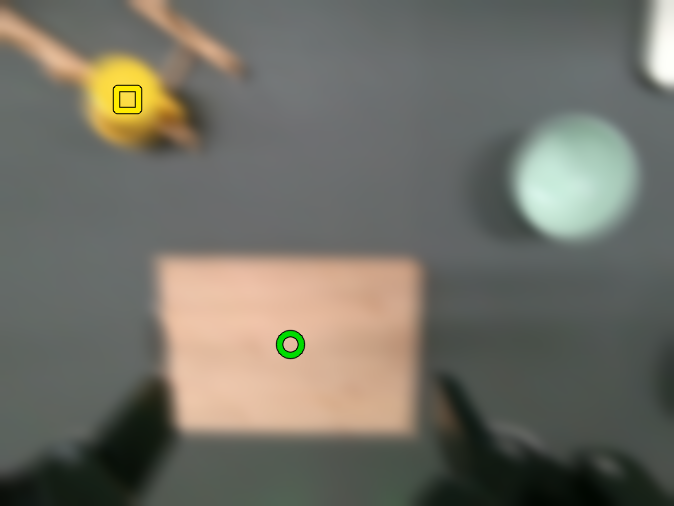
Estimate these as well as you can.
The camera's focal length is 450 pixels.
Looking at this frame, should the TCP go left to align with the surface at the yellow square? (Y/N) Y
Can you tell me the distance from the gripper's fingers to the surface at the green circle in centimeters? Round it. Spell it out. forty-three centimetres
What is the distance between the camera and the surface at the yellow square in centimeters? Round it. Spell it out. forty-four centimetres
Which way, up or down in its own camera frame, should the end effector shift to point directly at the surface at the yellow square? up
